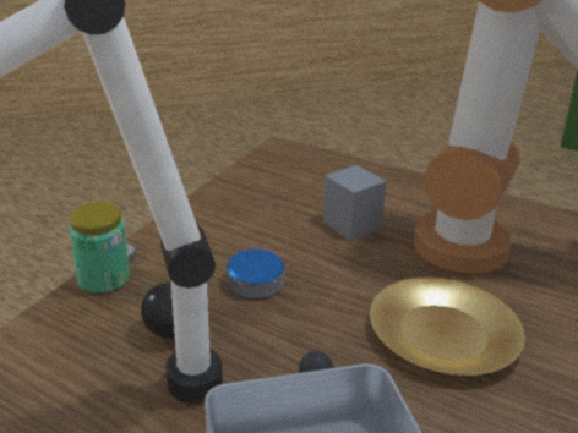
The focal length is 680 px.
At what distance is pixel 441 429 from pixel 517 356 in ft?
0.492

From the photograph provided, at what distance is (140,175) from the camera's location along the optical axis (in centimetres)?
67.0

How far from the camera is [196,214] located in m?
1.191

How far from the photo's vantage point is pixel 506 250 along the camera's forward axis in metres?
1.066

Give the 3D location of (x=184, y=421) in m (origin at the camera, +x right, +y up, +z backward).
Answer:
(-0.122, -0.236, -0.799)

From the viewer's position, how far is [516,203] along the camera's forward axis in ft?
4.102

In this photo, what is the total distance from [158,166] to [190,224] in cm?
8.0

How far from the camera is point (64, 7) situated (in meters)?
0.549

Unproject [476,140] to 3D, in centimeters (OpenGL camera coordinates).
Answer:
(26.2, 10.8, -97.8)

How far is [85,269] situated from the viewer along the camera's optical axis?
967 millimetres

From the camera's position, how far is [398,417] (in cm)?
75.9

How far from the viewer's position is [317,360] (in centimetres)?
83.3

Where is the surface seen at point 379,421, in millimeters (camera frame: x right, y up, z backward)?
(100, -232, -809)

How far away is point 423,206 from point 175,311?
603 mm

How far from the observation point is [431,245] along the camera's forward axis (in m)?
1.068
